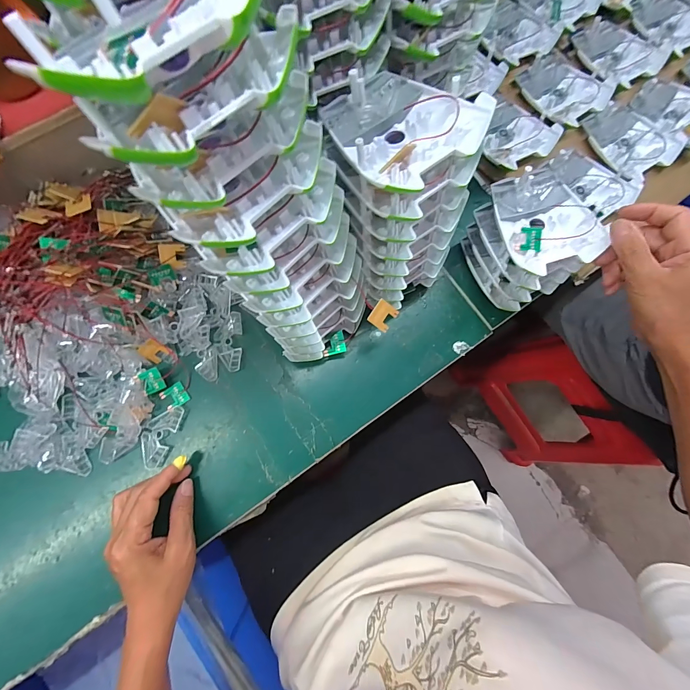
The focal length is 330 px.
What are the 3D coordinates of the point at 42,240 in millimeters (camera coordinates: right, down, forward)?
(-286, -98, 315)

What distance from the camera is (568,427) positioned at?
44.67 inches

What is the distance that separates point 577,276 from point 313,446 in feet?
1.256

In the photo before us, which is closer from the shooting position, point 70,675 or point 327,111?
point 327,111

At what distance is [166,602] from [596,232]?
1.711 ft

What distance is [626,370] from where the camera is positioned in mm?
558

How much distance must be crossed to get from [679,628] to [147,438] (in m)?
0.450

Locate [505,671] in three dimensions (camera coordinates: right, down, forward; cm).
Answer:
(10.1, 20.5, 20.9)

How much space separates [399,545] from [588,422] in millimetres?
581

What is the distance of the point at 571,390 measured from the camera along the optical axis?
2.389 ft

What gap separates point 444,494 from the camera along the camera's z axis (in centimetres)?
45.6

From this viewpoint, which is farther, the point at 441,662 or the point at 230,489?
the point at 230,489

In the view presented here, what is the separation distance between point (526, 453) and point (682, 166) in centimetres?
78.4

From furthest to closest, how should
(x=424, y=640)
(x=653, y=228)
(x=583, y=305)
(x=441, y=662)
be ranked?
1. (x=583, y=305)
2. (x=653, y=228)
3. (x=424, y=640)
4. (x=441, y=662)

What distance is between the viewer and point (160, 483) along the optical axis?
0.316m

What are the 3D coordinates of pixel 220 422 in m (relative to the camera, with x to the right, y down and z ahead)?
(-0.138, 0.085, 0.368)

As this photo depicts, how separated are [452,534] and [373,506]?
0.153 meters

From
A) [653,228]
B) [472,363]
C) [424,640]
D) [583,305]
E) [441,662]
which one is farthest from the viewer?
[472,363]

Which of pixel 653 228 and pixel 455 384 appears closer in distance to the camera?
pixel 653 228

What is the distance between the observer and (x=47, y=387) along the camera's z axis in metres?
0.342

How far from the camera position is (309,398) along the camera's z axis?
378 millimetres

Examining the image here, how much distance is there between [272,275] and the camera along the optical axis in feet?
0.793

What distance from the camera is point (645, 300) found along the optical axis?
0.292 meters
